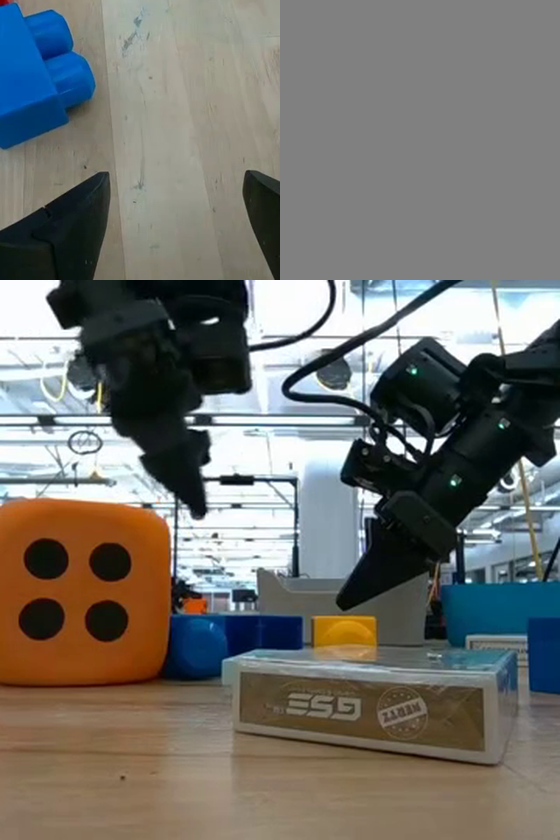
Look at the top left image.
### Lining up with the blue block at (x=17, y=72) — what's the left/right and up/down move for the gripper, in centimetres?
left by 7.3 cm, up by 3.6 cm

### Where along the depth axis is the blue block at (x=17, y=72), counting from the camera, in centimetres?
about 13.3 cm

